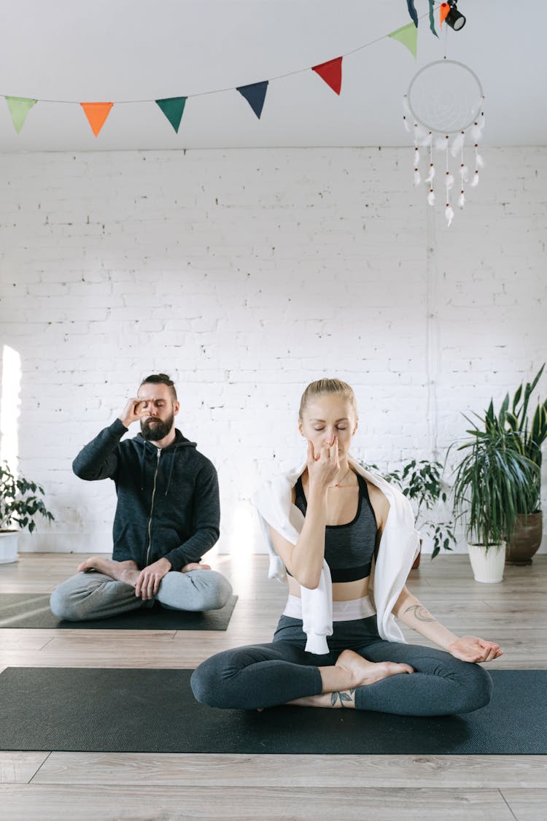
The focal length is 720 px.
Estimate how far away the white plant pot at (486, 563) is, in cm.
376.4
